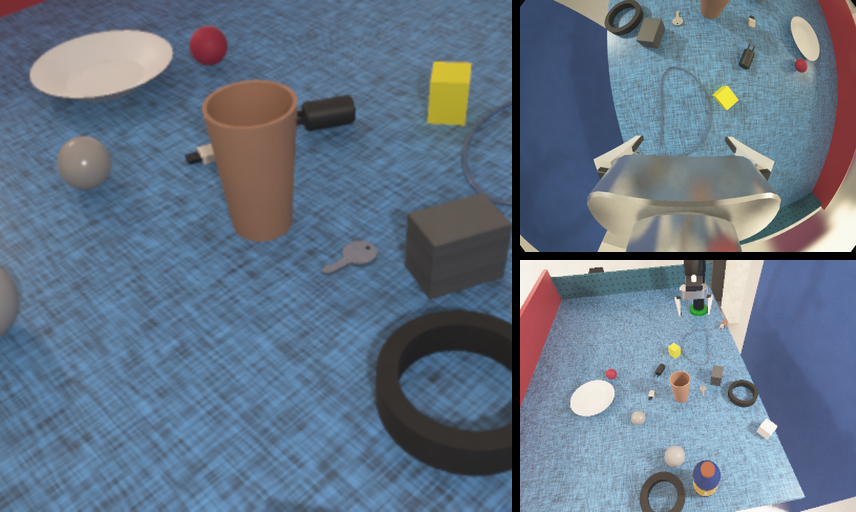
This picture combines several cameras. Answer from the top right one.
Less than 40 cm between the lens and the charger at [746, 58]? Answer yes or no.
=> yes
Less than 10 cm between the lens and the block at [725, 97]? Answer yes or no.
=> no
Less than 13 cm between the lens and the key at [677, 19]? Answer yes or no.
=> no
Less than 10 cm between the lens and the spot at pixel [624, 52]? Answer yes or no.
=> no
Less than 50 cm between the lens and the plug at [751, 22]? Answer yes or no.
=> yes
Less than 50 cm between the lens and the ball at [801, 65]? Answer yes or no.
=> yes
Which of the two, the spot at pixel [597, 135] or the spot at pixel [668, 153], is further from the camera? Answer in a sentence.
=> The spot at pixel [597, 135] is more distant.
